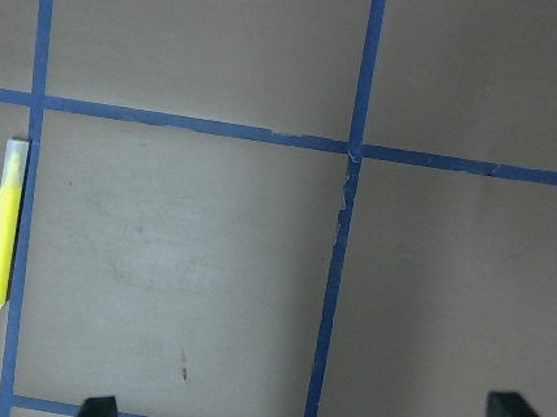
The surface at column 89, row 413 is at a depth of 135 mm.
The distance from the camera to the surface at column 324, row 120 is 448 mm.
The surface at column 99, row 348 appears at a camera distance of 475 mm.
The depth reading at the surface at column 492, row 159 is 454 mm.
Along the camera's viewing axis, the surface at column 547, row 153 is 453 mm out.
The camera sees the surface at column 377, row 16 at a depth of 436 mm.
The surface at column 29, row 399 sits 482 mm from the camera.
